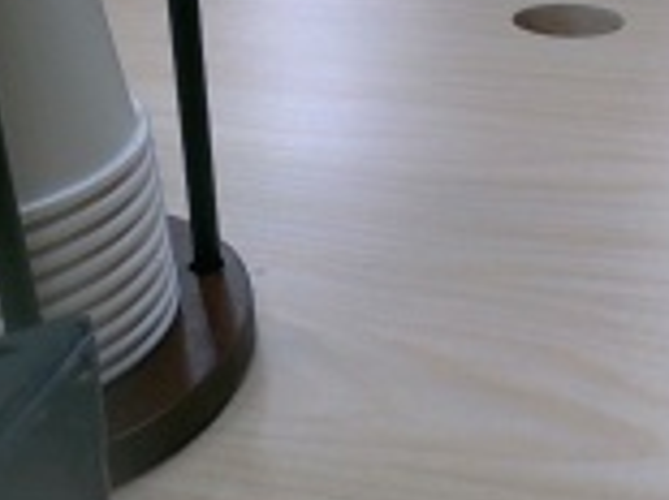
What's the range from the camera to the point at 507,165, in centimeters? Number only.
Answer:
29.8
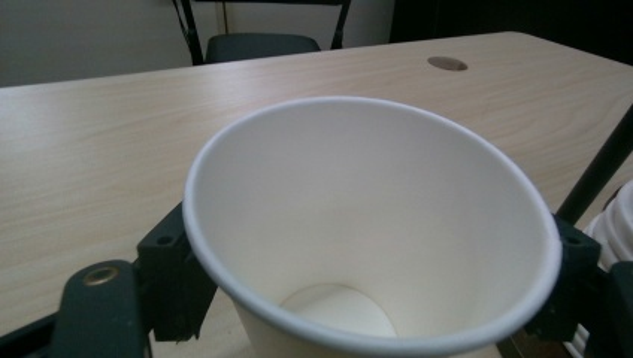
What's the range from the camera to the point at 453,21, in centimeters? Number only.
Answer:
131.4
